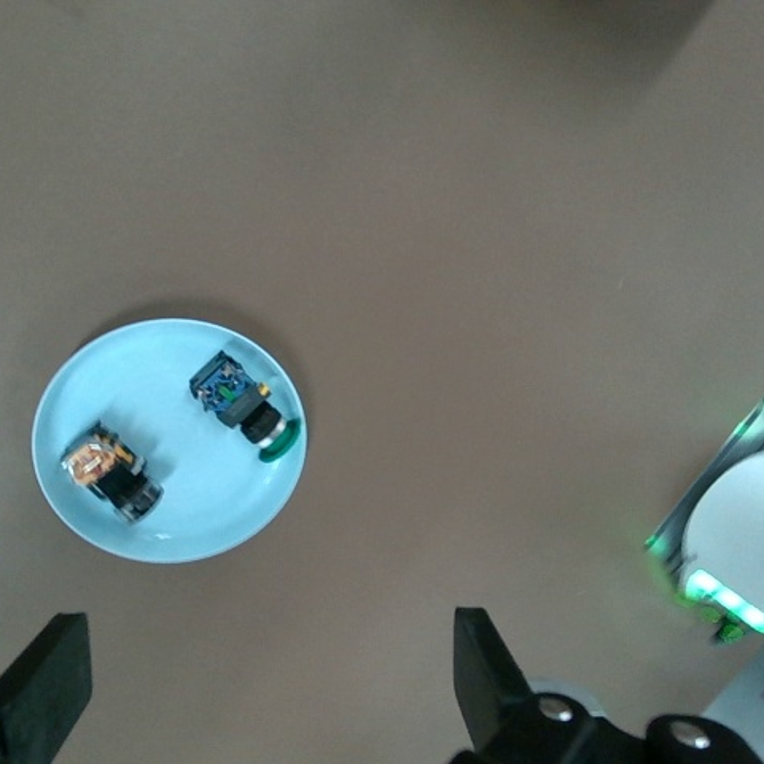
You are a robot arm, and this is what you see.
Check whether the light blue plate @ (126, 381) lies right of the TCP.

no

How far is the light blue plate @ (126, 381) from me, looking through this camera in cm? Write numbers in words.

forty-two centimetres

